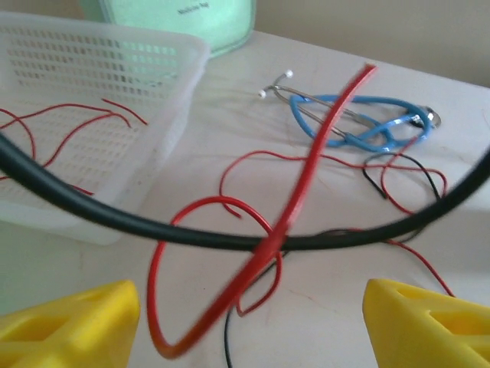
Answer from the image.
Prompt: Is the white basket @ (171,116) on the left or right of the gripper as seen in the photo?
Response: Left.

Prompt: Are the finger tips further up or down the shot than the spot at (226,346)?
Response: Up.

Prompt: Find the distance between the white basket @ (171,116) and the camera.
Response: 25.7 cm.

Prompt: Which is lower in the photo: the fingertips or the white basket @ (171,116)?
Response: The fingertips.

